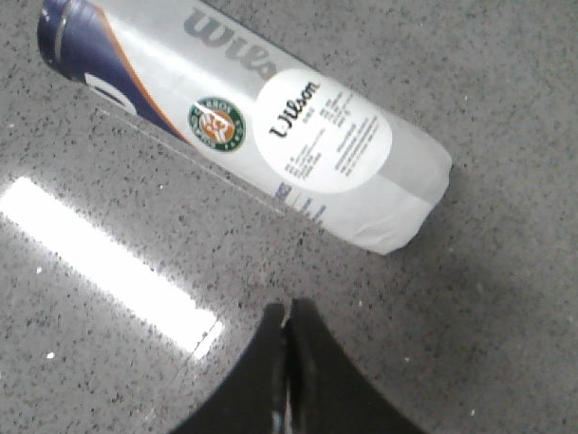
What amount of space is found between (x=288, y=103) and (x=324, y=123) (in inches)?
0.80

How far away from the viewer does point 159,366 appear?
28.4cm

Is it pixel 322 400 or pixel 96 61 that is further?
pixel 96 61

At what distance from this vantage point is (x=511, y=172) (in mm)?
309

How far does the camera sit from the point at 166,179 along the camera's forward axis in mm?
291

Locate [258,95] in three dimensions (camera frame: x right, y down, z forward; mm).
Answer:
(-15, -60, 229)

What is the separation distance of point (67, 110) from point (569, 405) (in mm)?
365

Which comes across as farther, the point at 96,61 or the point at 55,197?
the point at 55,197

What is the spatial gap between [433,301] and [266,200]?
0.406 ft

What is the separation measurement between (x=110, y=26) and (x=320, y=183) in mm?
128

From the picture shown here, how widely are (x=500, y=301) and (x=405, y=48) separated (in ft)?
0.575

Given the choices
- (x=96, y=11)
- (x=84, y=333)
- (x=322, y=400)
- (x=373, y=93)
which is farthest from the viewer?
(x=373, y=93)

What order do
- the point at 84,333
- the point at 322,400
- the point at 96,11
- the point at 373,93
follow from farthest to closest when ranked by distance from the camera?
the point at 373,93, the point at 84,333, the point at 96,11, the point at 322,400

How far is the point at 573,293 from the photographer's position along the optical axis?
1.004 ft

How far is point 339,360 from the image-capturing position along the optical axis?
0.279 feet

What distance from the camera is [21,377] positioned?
0.278m

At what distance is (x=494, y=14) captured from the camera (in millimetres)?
316

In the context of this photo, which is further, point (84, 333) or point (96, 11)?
point (84, 333)

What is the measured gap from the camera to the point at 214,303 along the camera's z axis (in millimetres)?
288

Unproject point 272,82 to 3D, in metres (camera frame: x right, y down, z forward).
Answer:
(-0.008, -0.067, 0.230)

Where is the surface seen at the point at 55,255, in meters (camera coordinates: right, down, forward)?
(-0.140, 0.023, 0.284)

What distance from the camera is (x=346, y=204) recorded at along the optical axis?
235 mm

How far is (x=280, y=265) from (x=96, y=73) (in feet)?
0.490
